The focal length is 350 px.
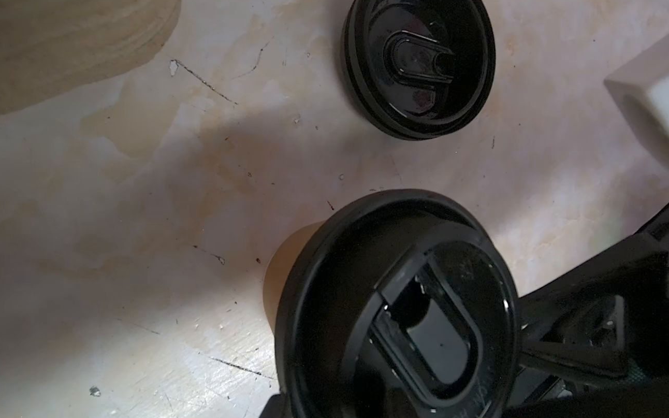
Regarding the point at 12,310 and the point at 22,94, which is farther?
the point at 12,310

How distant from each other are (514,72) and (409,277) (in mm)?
239

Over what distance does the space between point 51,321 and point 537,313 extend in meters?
0.210

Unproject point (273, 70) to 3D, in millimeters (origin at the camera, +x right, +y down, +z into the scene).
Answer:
(-33, -71, 191)

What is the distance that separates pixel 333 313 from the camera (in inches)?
3.77

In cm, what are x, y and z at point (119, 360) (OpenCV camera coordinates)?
(-9.9, 6.6, 15.9)

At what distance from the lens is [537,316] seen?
15.0 centimetres

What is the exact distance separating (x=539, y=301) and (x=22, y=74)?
195 millimetres

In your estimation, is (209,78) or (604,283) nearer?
(604,283)

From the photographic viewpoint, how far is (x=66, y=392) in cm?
15.0

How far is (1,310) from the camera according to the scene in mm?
142

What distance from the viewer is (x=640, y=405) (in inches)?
3.68

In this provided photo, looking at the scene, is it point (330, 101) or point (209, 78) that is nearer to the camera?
point (209, 78)

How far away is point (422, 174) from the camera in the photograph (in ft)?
0.759

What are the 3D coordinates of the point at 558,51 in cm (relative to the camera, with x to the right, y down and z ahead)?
(18.5, -12.1, 29.0)

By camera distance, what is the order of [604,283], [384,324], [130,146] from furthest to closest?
1. [130,146]
2. [604,283]
3. [384,324]

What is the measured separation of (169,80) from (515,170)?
0.242 meters

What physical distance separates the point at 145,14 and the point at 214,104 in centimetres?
7.3

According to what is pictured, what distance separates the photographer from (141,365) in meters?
0.162

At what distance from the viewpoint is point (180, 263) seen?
0.559 feet

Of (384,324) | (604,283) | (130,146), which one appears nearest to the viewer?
(384,324)

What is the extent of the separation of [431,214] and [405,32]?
13.4cm

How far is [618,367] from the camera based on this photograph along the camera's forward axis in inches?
5.85
